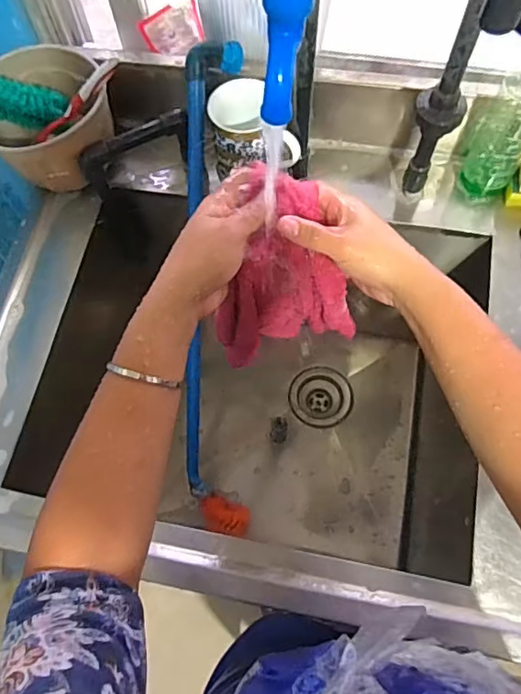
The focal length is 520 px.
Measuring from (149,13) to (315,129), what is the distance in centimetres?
29.1

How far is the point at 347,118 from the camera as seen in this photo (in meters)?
0.754

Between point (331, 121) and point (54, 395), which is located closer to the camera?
point (54, 395)

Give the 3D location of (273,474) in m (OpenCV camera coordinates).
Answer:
(0.024, 0.232, 0.936)

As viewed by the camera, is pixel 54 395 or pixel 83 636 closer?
pixel 83 636

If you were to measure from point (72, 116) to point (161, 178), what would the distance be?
142 mm

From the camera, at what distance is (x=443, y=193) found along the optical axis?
75.3 cm

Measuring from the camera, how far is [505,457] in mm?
358

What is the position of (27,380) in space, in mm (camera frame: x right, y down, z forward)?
(-288, 43, 637)

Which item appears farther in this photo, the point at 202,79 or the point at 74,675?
the point at 202,79

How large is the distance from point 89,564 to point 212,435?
0.660 meters

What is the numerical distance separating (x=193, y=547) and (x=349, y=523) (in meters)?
0.413

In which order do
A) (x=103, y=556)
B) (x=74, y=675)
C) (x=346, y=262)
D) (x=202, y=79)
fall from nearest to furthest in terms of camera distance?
(x=74, y=675)
(x=103, y=556)
(x=346, y=262)
(x=202, y=79)

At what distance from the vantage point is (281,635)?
2.214 feet

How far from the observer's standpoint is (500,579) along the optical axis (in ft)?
1.733

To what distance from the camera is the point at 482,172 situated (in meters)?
0.659

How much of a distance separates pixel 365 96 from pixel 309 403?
55.2 cm

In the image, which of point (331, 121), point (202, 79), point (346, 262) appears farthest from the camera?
point (331, 121)

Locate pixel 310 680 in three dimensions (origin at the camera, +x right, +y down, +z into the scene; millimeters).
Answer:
(30, 198, 301)

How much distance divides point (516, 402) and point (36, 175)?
634mm

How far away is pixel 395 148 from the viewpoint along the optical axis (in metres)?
0.733

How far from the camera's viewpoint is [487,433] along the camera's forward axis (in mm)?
368

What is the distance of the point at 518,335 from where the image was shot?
629 mm
